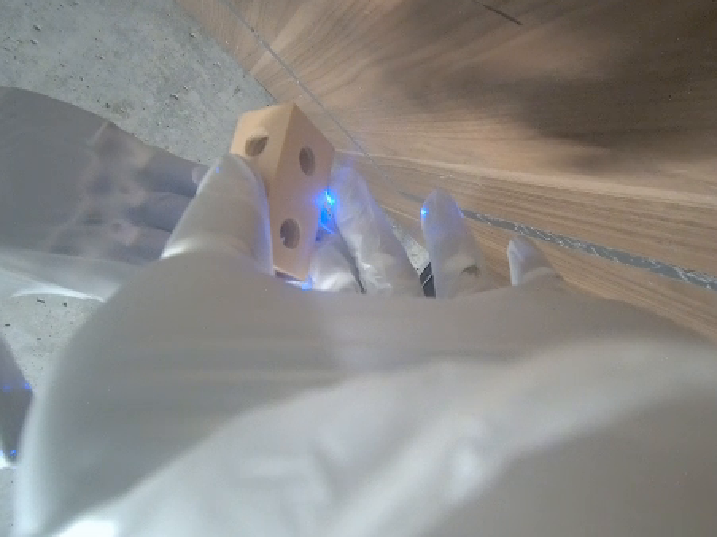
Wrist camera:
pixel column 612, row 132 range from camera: 0.167 m
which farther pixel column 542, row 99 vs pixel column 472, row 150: Pixel column 472, row 150
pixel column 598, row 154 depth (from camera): 0.186 m
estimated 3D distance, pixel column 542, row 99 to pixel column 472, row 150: 0.103 m
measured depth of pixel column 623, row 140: 0.166 m
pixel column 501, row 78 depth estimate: 0.197 m
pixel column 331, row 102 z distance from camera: 0.459 m
